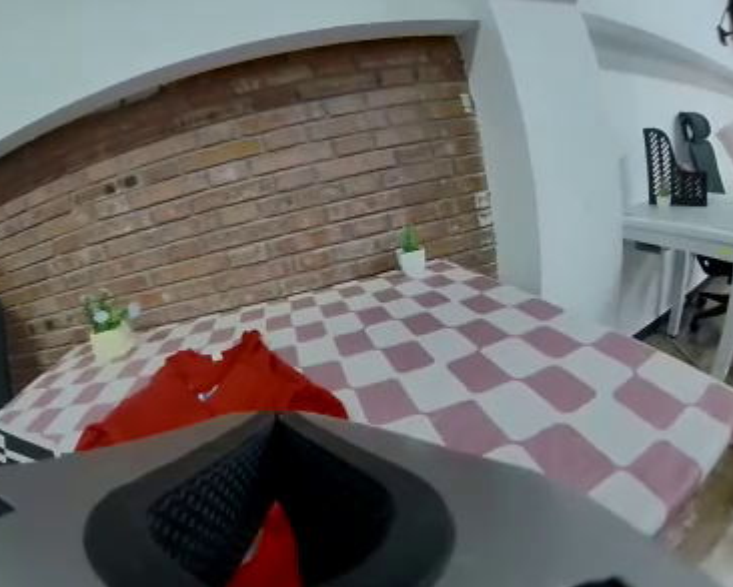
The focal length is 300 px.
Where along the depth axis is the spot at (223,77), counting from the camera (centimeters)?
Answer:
About 63.8cm from the camera.
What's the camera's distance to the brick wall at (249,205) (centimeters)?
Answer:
Somewhere near 76.3cm.
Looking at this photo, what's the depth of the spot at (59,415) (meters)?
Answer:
I'd say 0.371m.
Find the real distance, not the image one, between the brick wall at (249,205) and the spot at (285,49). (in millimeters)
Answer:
That's roughly 434mm.
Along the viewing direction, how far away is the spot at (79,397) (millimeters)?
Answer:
Close to 431mm.
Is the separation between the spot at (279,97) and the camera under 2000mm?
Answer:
yes
